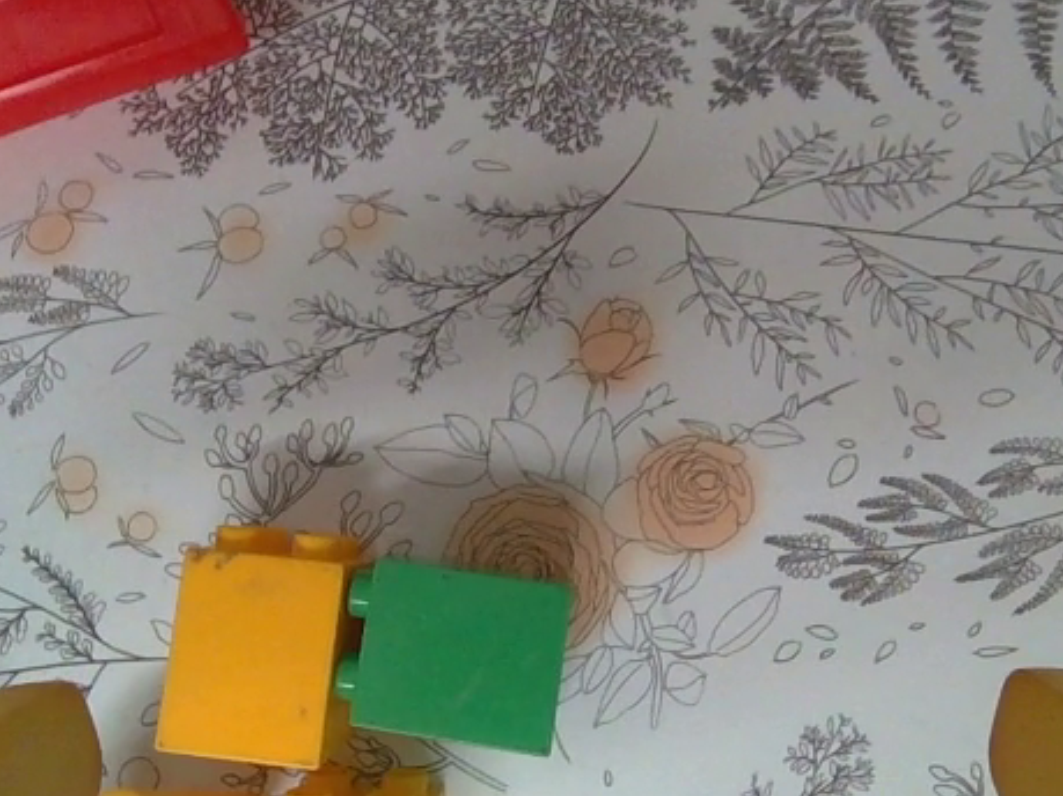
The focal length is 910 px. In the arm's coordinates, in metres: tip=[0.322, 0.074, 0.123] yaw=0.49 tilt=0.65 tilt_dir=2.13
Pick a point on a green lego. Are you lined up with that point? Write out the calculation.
Green lego: pixel (459, 662)
Spot straight below the gripper: (564, 653)
Gap right in the picture ≈ -0.020 m
Gap up in the picture ≈ -0.002 m
Picture right, in the arm's axes = (cos(yaw), sin(yaw)) = (cos(0.49), sin(0.49)) = (0.882, 0.471)
Picture up, in the arm's axes = (-sin(yaw), cos(yaw)) = (-0.471, 0.882)
Move = gap right * picture right + gap up * picture up = -0.020 * (0.882, 0.471) + (-0.002) * (-0.471, 0.882) = (-0.017, -0.011) m
Goal = tip + move = (0.322, 0.074) + (-0.017, -0.011) = (0.305, 0.063) m
Distance to move = sqrt((-0.017)^2 + (-0.011)^2) = 0.02025 m
Lined up (within 0.02 m)? 0.02025 >= 0.02, so no
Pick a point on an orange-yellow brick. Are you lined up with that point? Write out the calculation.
Orange-yellow brick: pixel (262, 623)
Spot straight below the gripper: (564, 653)
Gap right in the picture ≈ -0.058 m
Gap up in the picture ≈ 0.006 m
Picture right, in the arm's axes = (cos(yaw), sin(yaw)) = (cos(0.49), sin(0.49)) = (0.882, 0.471)
Picture up, in the arm's axes = (-sin(yaw), cos(yaw)) = (-0.471, 0.882)
Move = gap right * picture right + gap up * picture up = -0.058 * (0.882, 0.471) + 0.006 * (-0.471, 0.882) = (-0.054, -0.022) m
Goal = tip + move = (0.322, 0.074) + (-0.054, -0.022) = (0.268, 0.052) m
Distance to move = sqrt((-0.054)^2 + (-0.022)^2) = 0.058 m
Lined up (within 0.02 m)? 0.058 >= 0.02, so no
